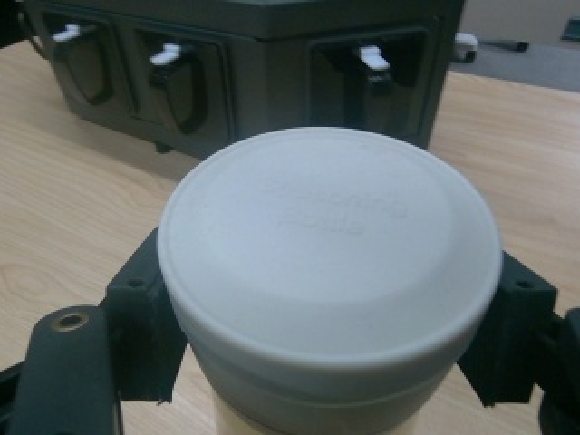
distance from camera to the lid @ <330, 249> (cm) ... 7.0
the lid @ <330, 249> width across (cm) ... 6.1
